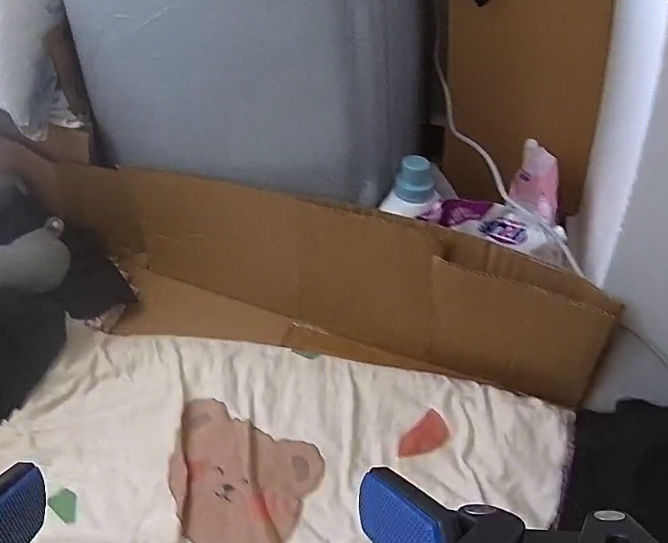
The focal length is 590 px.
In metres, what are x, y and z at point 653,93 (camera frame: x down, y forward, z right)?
(-0.174, 0.494, 0.316)

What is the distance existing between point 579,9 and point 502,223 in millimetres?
351

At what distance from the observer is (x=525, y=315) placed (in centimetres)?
67.9

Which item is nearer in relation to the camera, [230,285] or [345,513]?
[345,513]

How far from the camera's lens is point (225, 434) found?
2.379 feet

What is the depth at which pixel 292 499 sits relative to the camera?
26.08 inches

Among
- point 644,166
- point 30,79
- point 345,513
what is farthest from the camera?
point 30,79

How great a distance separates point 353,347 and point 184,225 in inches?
12.36

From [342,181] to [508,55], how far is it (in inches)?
13.18

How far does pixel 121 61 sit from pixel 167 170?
0.179m

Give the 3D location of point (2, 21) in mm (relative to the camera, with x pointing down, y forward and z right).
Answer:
(-378, 699, -453)

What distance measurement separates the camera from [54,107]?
82.1cm

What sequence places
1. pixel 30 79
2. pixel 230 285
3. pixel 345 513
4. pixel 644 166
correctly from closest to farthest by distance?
pixel 644 166, pixel 345 513, pixel 30 79, pixel 230 285

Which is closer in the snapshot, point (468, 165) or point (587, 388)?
point (587, 388)

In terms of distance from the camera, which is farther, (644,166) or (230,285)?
(230,285)

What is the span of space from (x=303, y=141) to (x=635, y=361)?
516mm

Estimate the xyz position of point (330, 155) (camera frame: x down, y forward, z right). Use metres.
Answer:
(-0.153, 0.775, -0.002)

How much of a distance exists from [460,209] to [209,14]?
0.403 m

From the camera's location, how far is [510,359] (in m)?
0.735

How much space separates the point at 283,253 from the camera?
83.4 centimetres

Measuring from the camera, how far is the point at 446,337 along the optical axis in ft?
2.538

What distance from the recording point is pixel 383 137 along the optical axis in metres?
0.808

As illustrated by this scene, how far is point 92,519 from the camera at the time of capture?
0.627 m
